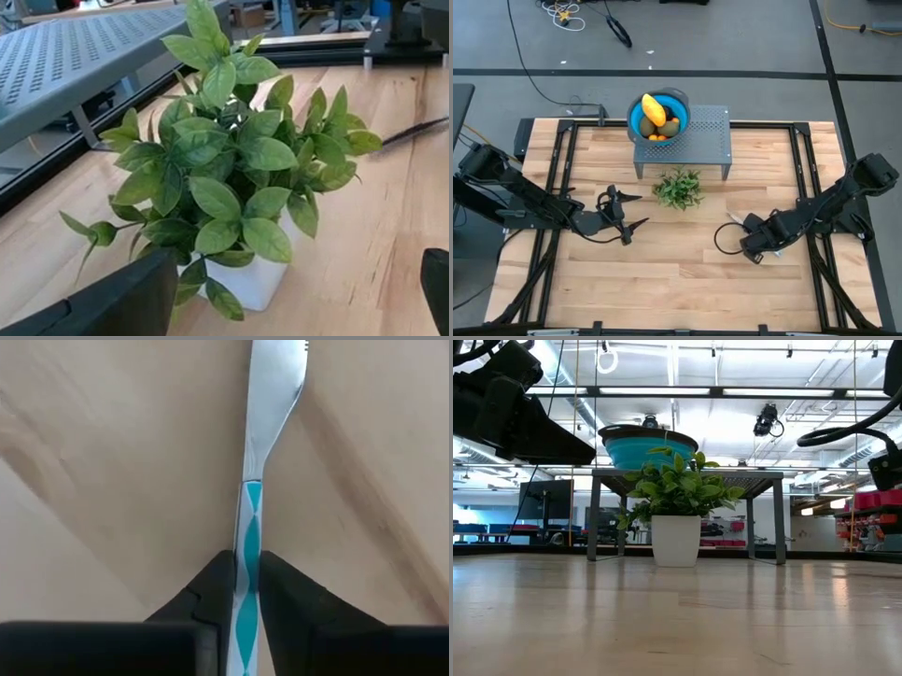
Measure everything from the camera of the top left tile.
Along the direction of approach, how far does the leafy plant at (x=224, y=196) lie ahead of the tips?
Roughly 7.0 cm
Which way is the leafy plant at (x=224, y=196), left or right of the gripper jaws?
Left
